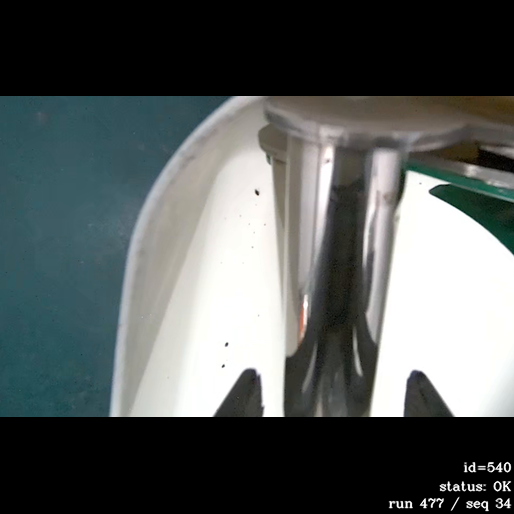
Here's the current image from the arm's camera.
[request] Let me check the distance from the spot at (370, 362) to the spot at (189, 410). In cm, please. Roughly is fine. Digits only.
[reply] 14
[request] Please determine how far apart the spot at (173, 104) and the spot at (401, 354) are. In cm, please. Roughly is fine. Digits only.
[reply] 14
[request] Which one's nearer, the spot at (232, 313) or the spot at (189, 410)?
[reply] spot at (232, 313)
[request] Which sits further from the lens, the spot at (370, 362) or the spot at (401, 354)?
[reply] spot at (401, 354)
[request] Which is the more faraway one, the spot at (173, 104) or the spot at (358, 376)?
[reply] spot at (173, 104)
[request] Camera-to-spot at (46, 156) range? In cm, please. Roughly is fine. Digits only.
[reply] 15
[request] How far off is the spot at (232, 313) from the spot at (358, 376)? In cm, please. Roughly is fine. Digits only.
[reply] 10
